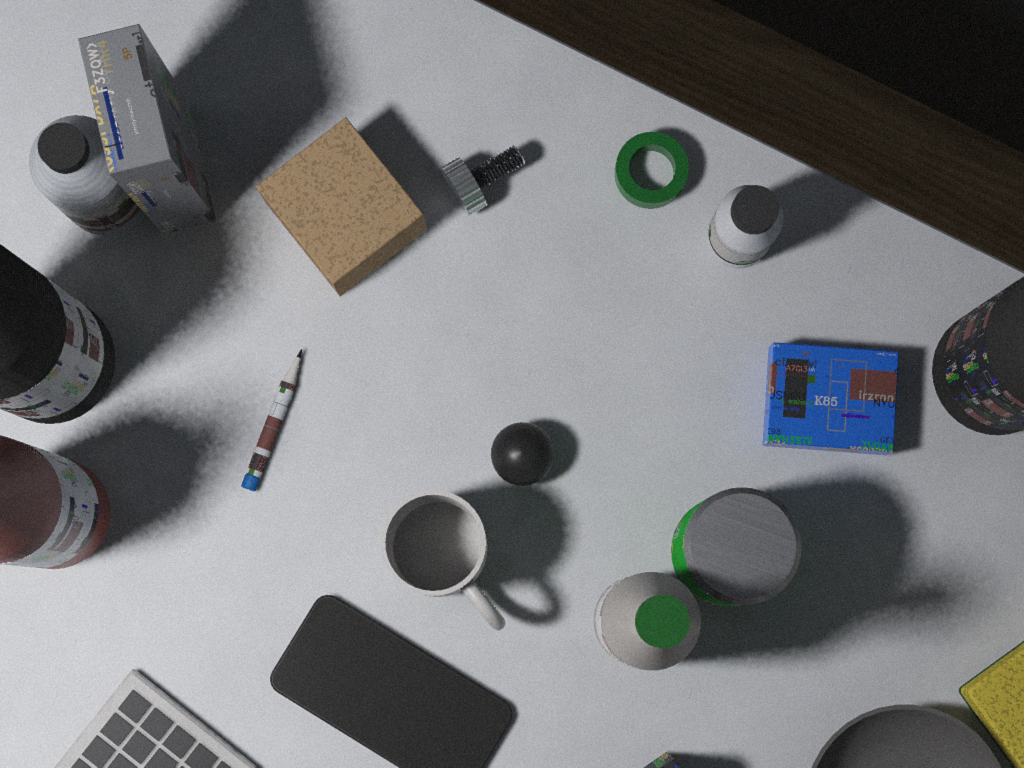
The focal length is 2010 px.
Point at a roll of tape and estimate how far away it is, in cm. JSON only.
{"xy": [665, 149], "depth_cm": 138.5}
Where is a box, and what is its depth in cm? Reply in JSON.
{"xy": [342, 206], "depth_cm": 134.1}
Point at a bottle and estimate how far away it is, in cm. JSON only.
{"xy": [80, 176], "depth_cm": 127.9}
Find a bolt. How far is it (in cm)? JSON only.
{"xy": [478, 177], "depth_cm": 137.4}
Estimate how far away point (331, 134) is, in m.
1.347
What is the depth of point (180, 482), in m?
1.375
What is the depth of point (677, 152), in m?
1.383
